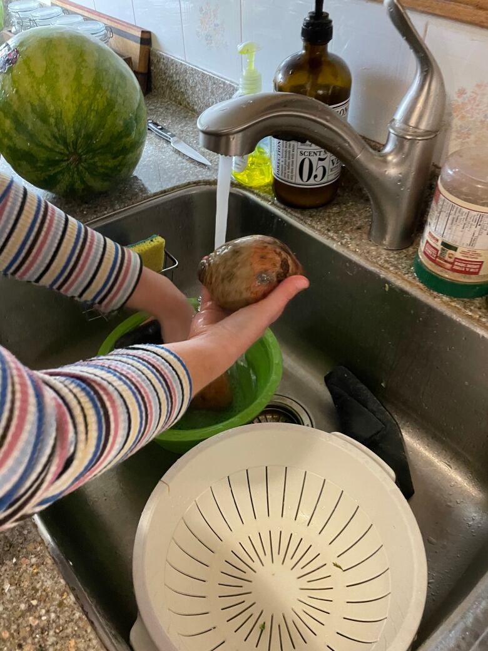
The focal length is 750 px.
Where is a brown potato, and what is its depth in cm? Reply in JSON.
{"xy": [246, 270], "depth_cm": 80.8}
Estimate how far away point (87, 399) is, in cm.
62.6
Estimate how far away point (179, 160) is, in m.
1.10
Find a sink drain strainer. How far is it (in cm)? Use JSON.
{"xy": [284, 412], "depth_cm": 97.3}
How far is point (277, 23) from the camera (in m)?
0.98
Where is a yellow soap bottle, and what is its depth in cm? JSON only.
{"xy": [261, 156], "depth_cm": 104.6}
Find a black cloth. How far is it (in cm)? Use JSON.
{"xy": [370, 424], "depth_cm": 88.3}
